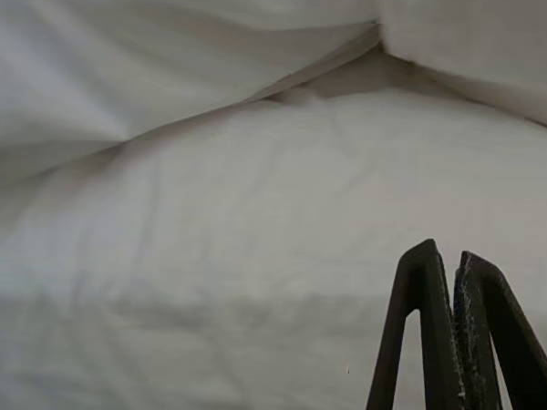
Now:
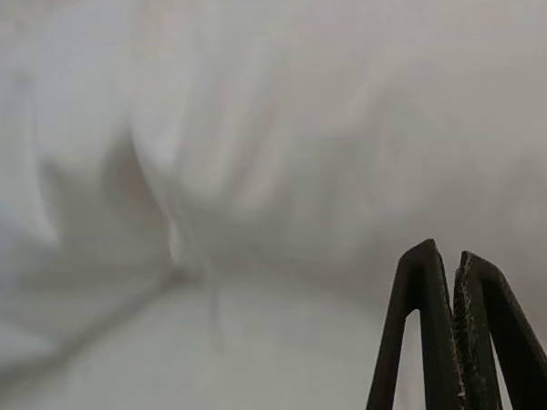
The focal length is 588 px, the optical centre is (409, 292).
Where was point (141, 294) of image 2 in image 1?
[247, 89]
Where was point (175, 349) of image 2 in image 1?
[303, 143]
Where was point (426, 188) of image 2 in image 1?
out of view
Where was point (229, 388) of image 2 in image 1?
[390, 182]
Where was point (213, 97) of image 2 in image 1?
out of view
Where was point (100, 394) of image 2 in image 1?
[190, 189]
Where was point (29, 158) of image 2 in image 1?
out of view
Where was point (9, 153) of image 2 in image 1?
out of view
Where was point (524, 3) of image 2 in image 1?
out of view
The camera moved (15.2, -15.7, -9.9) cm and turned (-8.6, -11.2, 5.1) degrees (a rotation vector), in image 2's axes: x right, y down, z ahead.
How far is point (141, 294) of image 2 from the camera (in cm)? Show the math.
Match in image 1: (247, 89)
Lens distortion: small
Without the rotation = (247, 89) rotated by (8.6, 11.2, -5.1) degrees = (338, 5)
Shift in y = 5 − 294 = -289 px
Pixels from centre = 5 − 292 = -287 px
Depth = (focal length × move down − pixels from centre × move ahead) / shift = (588 × (-15.7) − (-287) × (-9.9)) / (-289) = (-9231.6 − 2841.3) / (-289) = -12072.9 / (-289) = 41.8 cm
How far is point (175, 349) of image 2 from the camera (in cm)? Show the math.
Match in image 1: (303, 143)
Lens distortion: small
Without the rotation = (303, 143) rotated by (8.6, 11.2, -5.1) degrees = (400, 54)
Shift in y = 54 − 349 = -295 px
Pixels from centre = 54 − 292 = -238 px
Depth = (focal length × move down − pixels from centre × move ahead) / shift = (588 × (-15.7) − (-238) × (-9.9)) / (-295) = (-9231.6 − 2356.2) / (-295) = -11587.8 / (-295) = 39.3 cm
